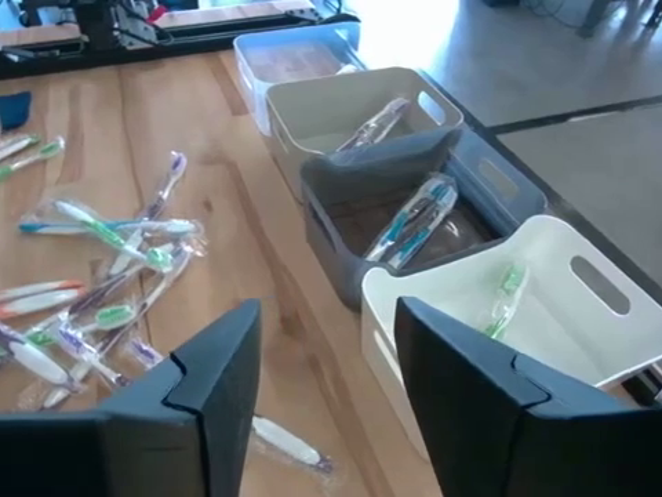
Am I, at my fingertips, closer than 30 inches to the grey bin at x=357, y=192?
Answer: Yes
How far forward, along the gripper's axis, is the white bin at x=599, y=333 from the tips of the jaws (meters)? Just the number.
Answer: 0.220
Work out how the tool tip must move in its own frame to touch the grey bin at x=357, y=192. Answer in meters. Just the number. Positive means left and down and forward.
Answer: (-0.056, 0.062, 0.374)
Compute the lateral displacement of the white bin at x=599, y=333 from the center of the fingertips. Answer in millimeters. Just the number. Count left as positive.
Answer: -238
